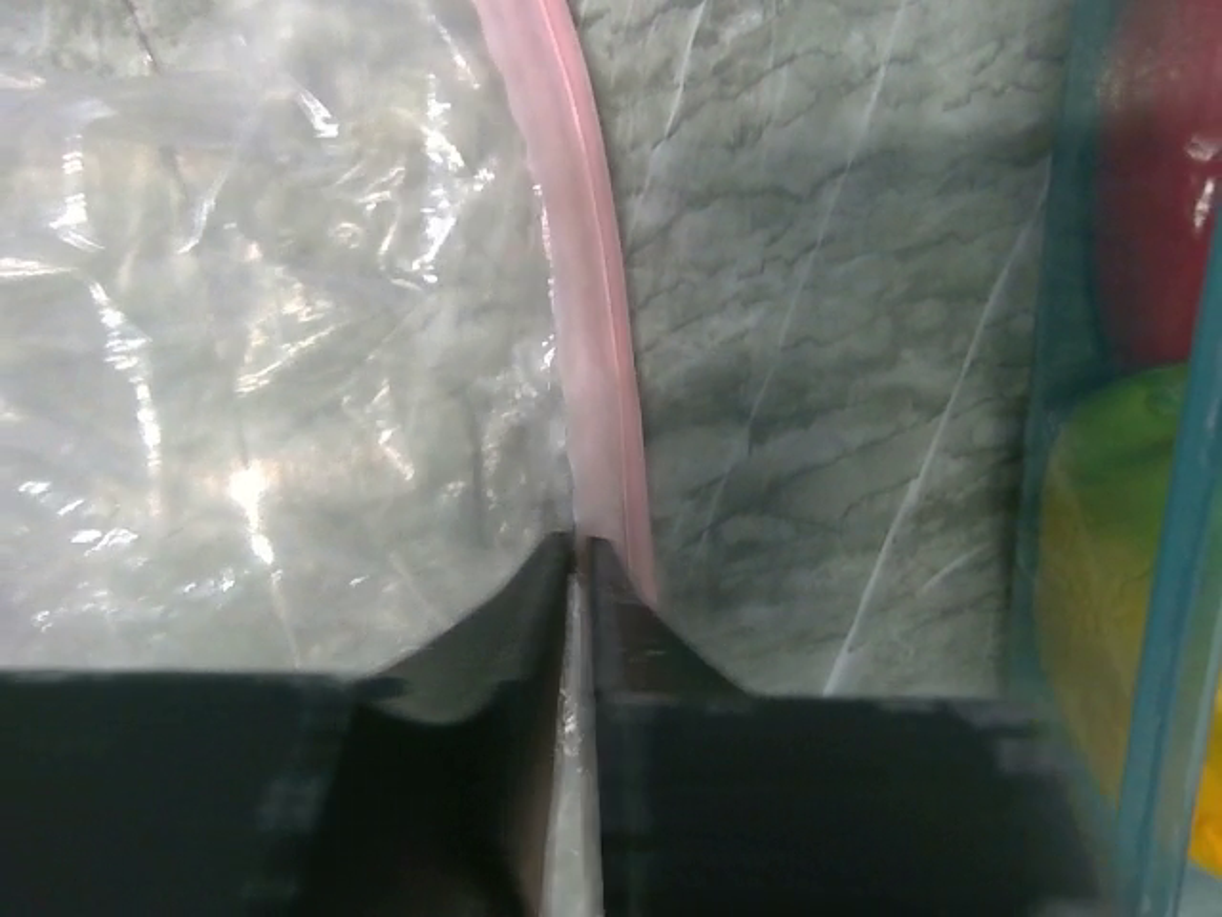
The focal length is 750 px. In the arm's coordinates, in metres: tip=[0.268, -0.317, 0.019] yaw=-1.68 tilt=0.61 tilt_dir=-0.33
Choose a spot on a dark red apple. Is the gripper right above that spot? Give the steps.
Dark red apple: at (1159, 132)
Going straight down, the gripper lands at: (575, 538)
Gap right in the picture: about 0.099 m
Gap up in the picture: about 0.078 m
Picture right, in the arm's axes = (cos(yaw), sin(yaw)) = (cos(-1.68), sin(-1.68)) = (-0.109, -0.994)
Picture up, in the arm's axes = (-sin(yaw), cos(yaw)) = (0.994, -0.109)
Move = gap right * picture right + gap up * picture up = 0.099 * (-0.109, -0.994) + 0.078 * (0.994, -0.109) = (0.067, -0.107) m
Target = tip + move = (0.268, -0.317) + (0.067, -0.107) = (0.335, -0.424) m
Distance to move = sqrt(0.067^2 + (-0.107)^2) = 0.126 m
Lined up (within 0.02 m)? 0.126 >= 0.02, so no
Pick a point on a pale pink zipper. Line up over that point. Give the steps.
Pale pink zipper: at (531, 37)
Going straight down, the gripper lands at: (575, 538)
Gap right in the picture: about -0.007 m
Gap up in the picture: about 0.092 m
Picture right, in the arm's axes = (cos(yaw), sin(yaw)) = (cos(-1.68), sin(-1.68)) = (-0.109, -0.994)
Picture up, in the arm's axes = (-sin(yaw), cos(yaw)) = (0.994, -0.109)
Move = gap right * picture right + gap up * picture up = -0.007 * (-0.109, -0.994) + 0.092 * (0.994, -0.109) = (0.092, -0.003) m
Target = tip + move = (0.268, -0.317) + (0.092, -0.003) = (0.360, -0.320) m
Distance to move = sqrt(0.092^2 + (-0.003)^2) = 0.092 m
Lined up before moving (within 0.02 m)? 0.092 >= 0.02, so no
